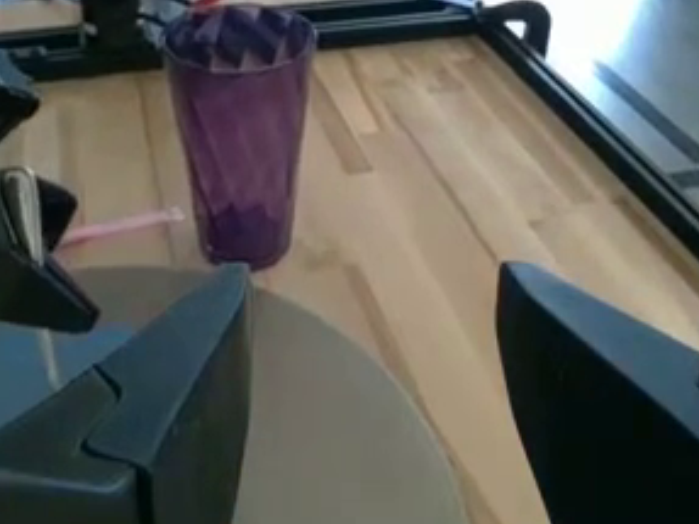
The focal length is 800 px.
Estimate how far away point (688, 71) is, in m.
2.52
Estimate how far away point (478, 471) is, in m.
0.41
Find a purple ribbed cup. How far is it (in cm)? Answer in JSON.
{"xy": [242, 45], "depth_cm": 49.5}
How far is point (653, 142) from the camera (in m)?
2.19
